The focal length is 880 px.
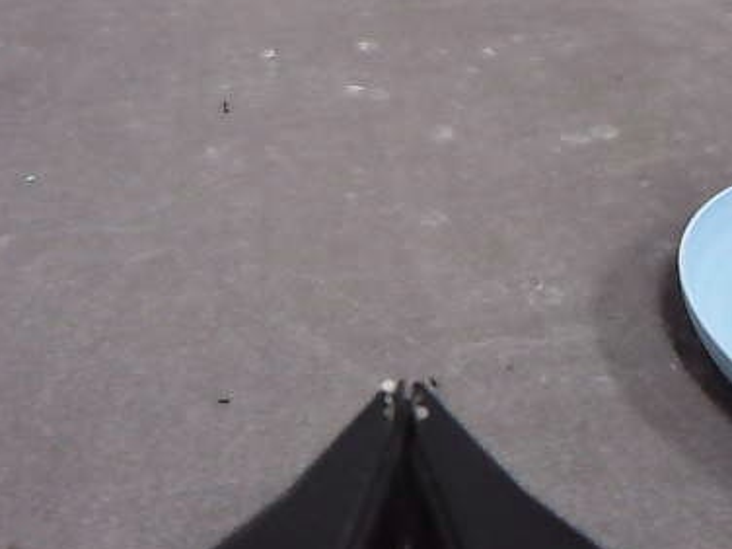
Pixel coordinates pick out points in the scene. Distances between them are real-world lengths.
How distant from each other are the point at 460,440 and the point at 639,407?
20.4cm

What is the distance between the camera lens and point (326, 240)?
38.7cm

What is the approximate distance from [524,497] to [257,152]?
38.2cm

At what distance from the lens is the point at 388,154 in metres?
0.453

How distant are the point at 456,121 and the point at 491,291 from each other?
0.526 feet

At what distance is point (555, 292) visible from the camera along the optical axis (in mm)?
350

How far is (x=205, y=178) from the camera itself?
0.439 meters

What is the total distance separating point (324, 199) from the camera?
0.417 m

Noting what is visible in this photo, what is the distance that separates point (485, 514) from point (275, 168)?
36.7cm

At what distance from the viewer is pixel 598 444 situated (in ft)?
0.928

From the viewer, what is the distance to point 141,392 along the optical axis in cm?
31.2

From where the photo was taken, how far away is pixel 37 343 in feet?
1.103

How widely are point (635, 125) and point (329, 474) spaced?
1.359 ft

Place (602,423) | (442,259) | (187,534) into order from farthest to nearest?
1. (442,259)
2. (602,423)
3. (187,534)

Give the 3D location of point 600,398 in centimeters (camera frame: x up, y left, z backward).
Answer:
(-4.2, -8.0, -30.0)

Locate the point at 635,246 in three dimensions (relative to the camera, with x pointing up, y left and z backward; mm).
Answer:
(12, -116, -375)

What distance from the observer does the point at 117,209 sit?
0.416 metres

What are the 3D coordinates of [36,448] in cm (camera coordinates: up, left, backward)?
(-5.6, 10.5, -29.2)

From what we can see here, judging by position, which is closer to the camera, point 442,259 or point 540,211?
point 442,259

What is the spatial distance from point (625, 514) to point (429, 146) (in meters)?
0.245

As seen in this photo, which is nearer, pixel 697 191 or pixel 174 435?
pixel 174 435

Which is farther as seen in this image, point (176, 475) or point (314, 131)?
point (314, 131)

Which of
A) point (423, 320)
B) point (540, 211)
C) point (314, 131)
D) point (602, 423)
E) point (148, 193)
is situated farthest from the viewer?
point (314, 131)
